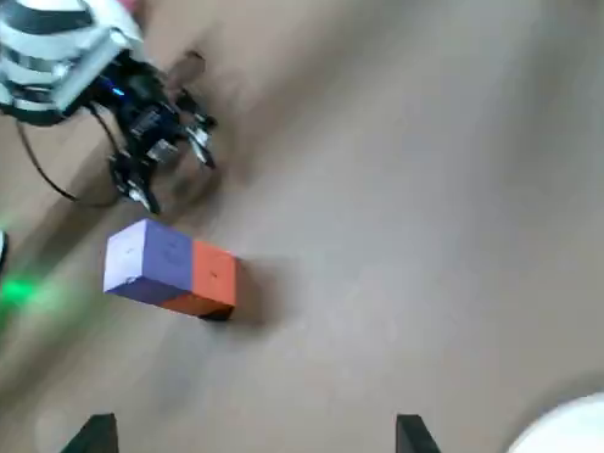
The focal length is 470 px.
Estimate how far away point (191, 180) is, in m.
0.63
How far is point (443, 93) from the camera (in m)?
0.43
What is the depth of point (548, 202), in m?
0.34
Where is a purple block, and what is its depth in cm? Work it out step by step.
Pixel: (147, 268)
Edges: (106, 259), (191, 264)
Apparent size = √((191 - 106)² + (264 - 259)²) = 85 px
Actual size ≈ 8.2 cm
Distance from the camera = focal length × actual size / apparent size = 470 × 8.2 / 85 = 45.3 cm
